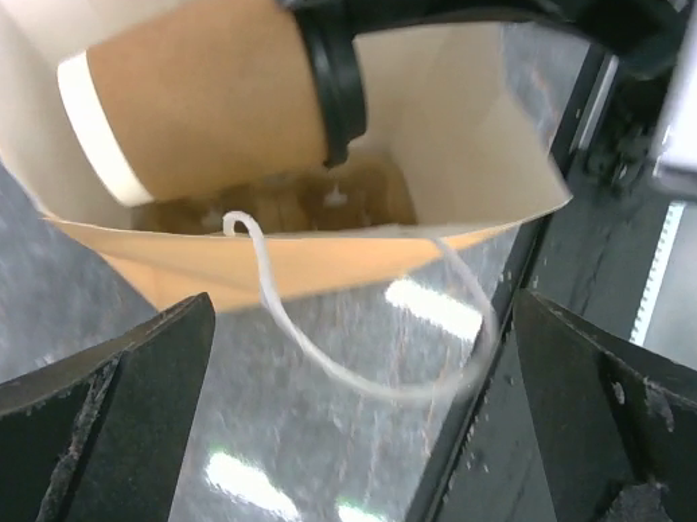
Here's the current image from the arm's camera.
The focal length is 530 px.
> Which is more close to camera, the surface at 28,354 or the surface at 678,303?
The surface at 28,354.
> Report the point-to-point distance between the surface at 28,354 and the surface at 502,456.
40.1 cm.
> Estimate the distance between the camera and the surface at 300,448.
44.2 cm.
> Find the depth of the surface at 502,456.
46.1 cm.
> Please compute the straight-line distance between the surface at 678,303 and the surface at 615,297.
7.1 cm.
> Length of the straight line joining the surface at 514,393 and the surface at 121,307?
34.8 cm.
